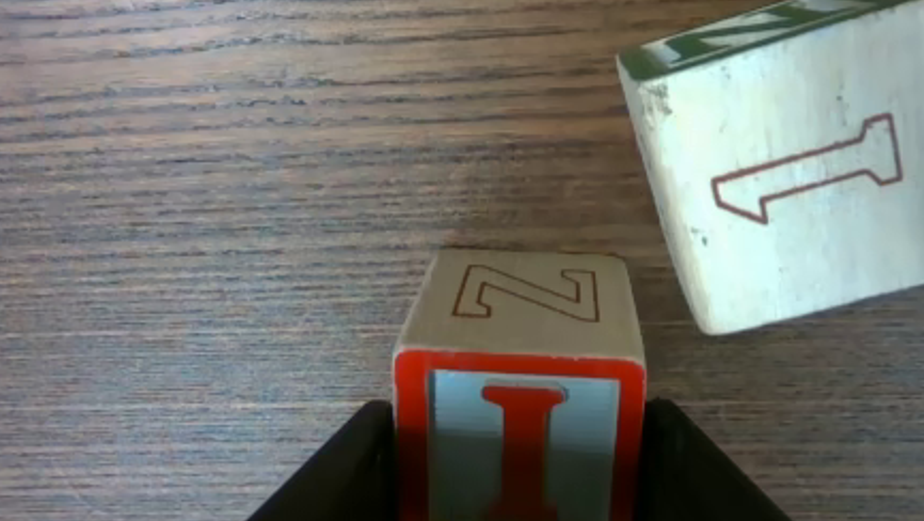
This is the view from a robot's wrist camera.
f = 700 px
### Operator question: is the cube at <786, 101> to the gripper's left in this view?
No.

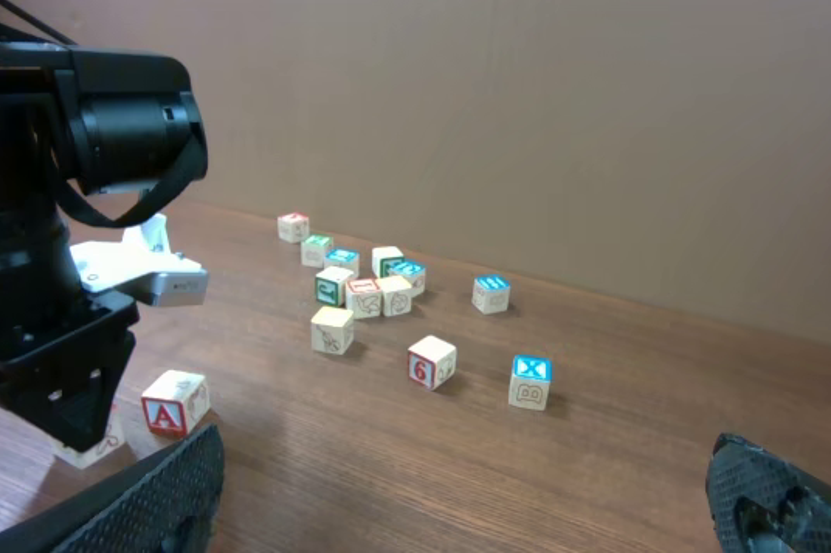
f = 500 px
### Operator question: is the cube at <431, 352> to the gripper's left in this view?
Yes.

